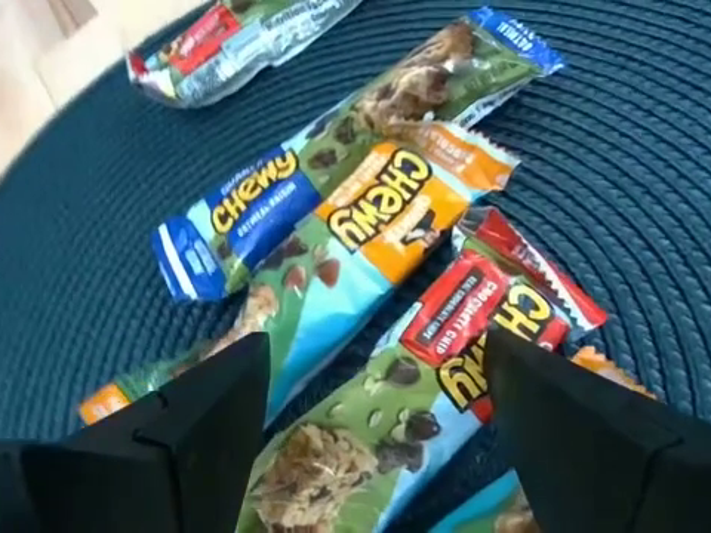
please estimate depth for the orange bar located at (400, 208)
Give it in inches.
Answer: ~5.2 in
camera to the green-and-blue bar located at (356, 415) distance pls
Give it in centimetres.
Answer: ~11.3 cm
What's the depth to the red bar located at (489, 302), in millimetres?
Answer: ~116 mm
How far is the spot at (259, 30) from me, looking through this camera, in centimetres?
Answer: ~18.8 cm
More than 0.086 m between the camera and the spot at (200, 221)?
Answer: Yes
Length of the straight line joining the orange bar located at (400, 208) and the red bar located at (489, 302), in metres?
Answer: ~0.036 m
